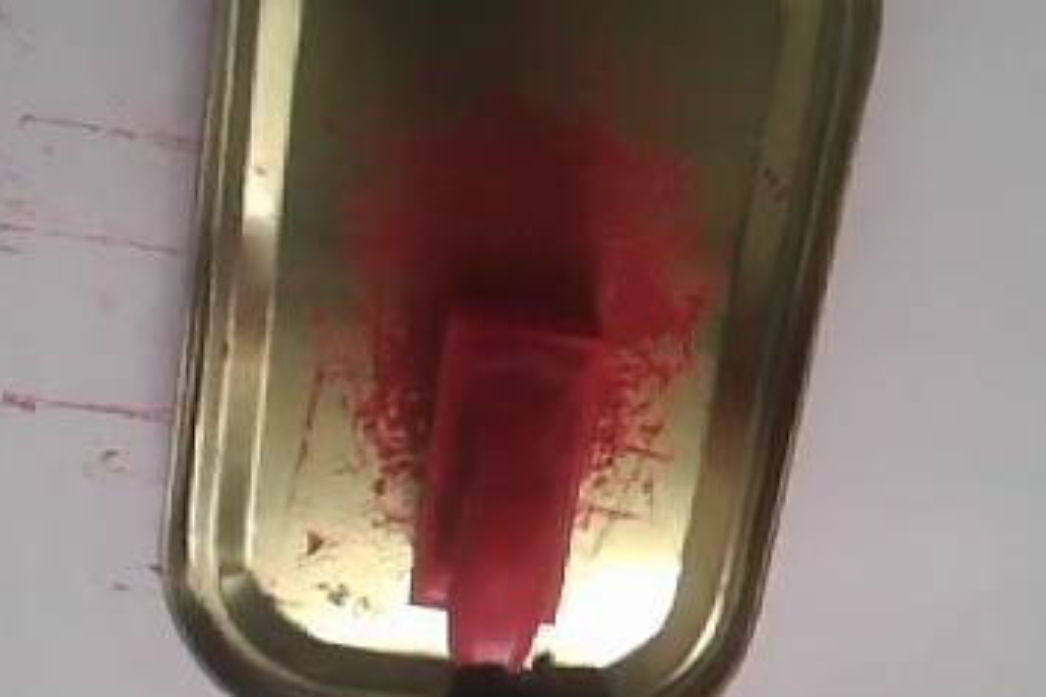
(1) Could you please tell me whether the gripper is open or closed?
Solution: I can't tell for sure, because it isn't clear which parts in the photo belong to the gripper.
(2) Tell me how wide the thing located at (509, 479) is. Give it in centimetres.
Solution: 2.1cm
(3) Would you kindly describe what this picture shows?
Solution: A glossy red object sits over a shiny gold-coloured metal tray smeared with red, on a pale surface that also has some red marks.
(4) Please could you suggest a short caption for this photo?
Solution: Red smears on a shiny metal tray
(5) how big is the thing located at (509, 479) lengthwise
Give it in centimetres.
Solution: 4.6cm
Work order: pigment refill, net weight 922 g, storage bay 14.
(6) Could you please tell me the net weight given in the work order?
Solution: The net weight given is 922 g.
